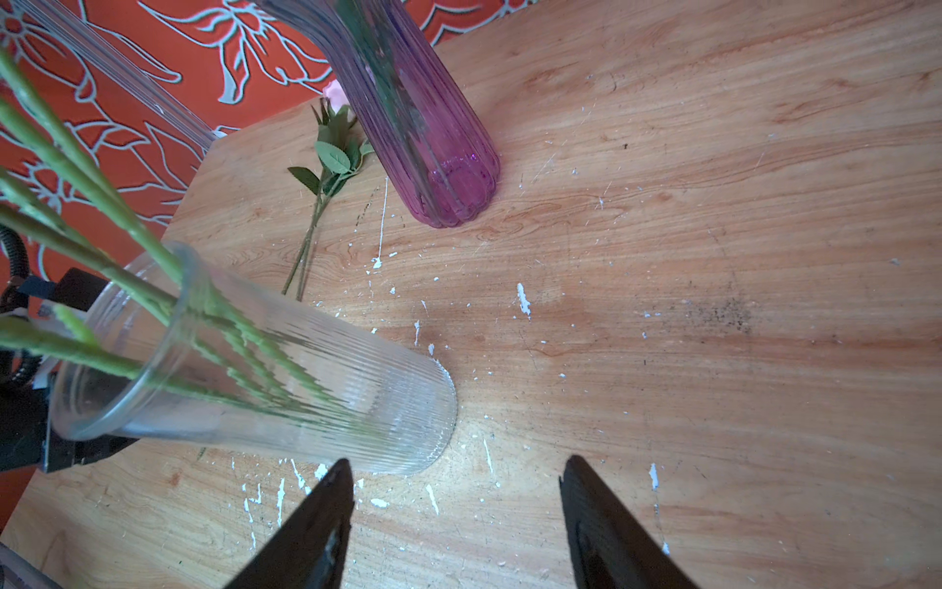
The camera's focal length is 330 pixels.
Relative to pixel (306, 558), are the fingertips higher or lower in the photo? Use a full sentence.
In the photo, the fingertips appear higher than pixel (306, 558).
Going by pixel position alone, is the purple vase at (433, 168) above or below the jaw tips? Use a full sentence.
In the photo, the purple vase at (433, 168) is above the jaw tips.
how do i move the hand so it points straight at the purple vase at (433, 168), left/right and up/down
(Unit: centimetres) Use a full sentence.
Depth aside, aligning with the purple vase needs a move of 1.9 centimeters left and 4.3 centimeters up.
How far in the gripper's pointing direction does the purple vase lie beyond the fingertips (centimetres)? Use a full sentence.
The axial distance from the jaws to the purple vase is 23.3 centimeters.
